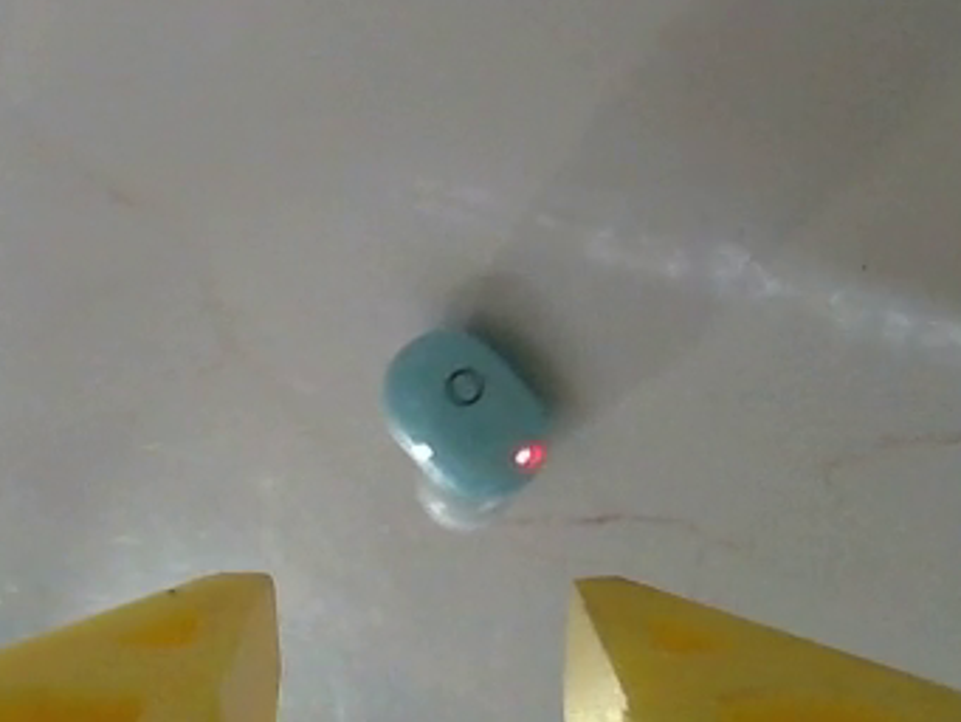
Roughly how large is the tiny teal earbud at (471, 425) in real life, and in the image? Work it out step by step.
True size ~ 2.1 cm
Edge pixels: (422, 333), (510, 497)
Size in the image = sqrt((510 - 422)**2 + (497 - 333)**2) = 186 px
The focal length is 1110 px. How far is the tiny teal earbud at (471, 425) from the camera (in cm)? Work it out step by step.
Distance = focal length * true size / size in the image = 1110 * 2.1 / 186 = 12.5 cm
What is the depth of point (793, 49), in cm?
9.9
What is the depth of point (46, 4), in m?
0.147
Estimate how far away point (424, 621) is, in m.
0.168
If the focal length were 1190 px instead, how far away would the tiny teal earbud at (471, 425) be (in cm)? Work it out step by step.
Distance = focal length * true size / size in the image = 1190 * 2.1 / 186 = 13.4 cm
